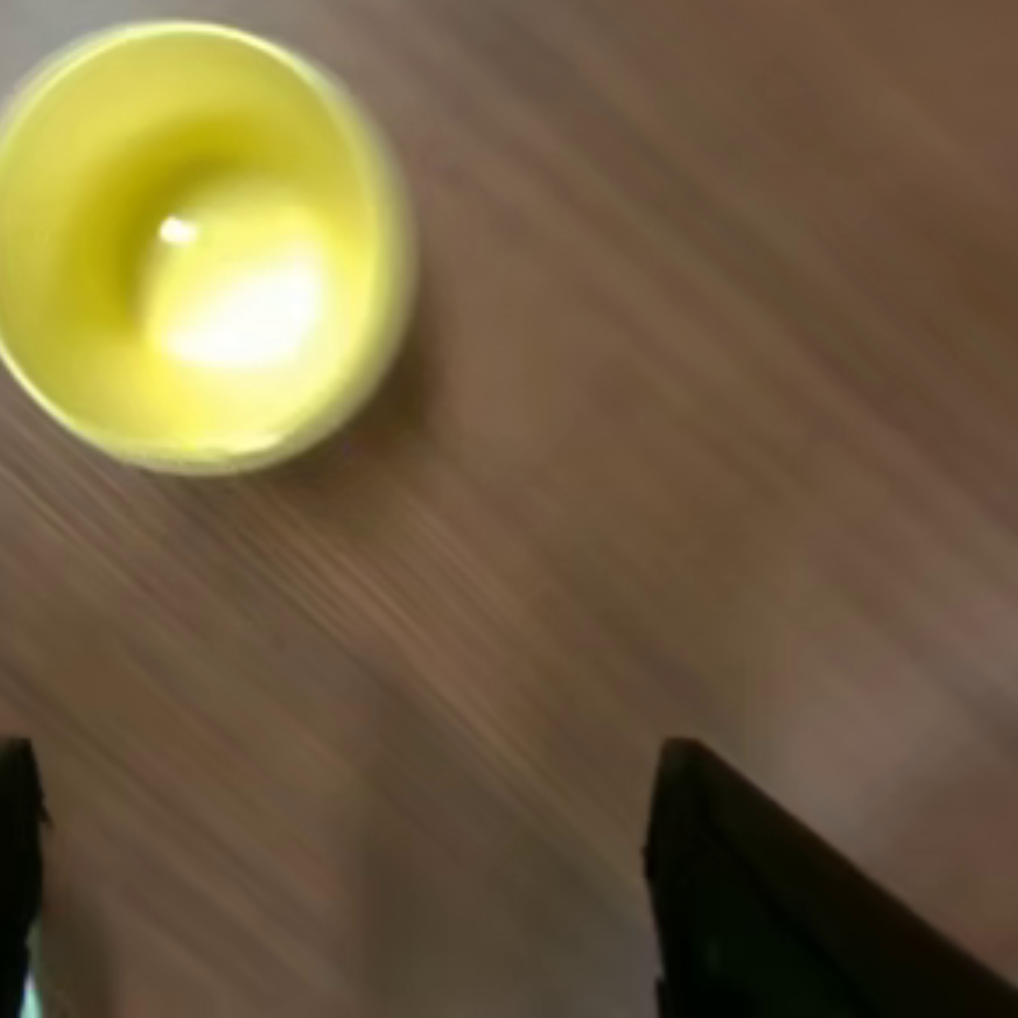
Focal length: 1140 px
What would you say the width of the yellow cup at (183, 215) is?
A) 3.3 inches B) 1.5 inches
A)
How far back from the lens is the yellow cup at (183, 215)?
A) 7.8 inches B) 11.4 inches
B)
